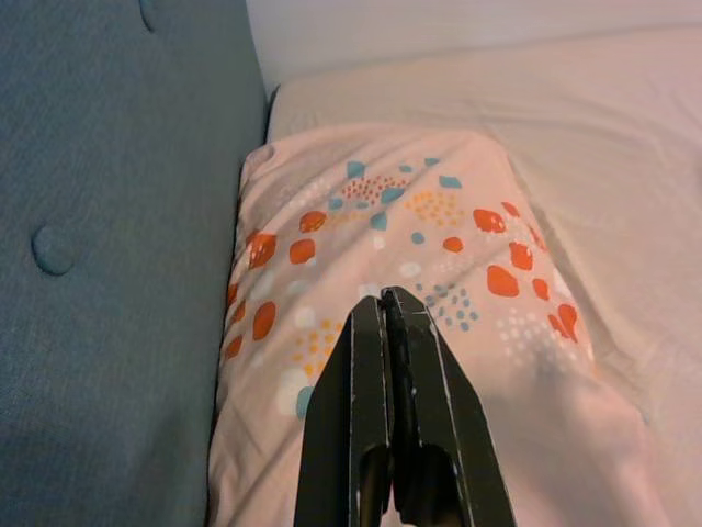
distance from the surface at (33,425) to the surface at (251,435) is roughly 5.9 in
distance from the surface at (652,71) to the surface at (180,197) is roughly 33.7 in
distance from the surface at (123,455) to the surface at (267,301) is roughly 6.6 in
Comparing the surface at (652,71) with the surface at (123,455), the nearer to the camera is the surface at (123,455).
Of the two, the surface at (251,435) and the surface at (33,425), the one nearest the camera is the surface at (33,425).
